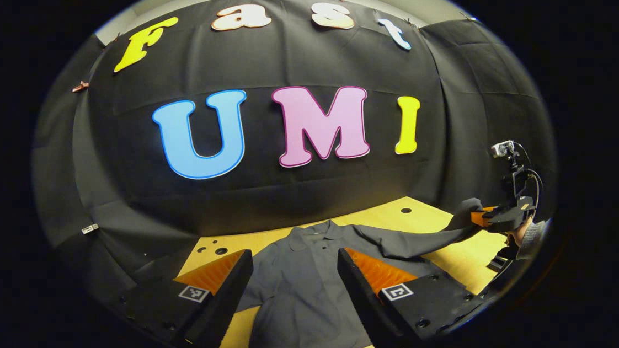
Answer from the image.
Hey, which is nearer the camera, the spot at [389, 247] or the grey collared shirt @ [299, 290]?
the grey collared shirt @ [299, 290]
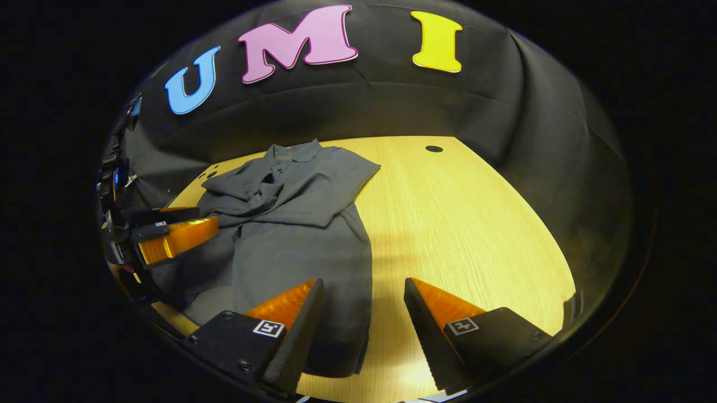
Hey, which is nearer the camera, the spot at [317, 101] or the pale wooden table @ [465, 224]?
the pale wooden table @ [465, 224]
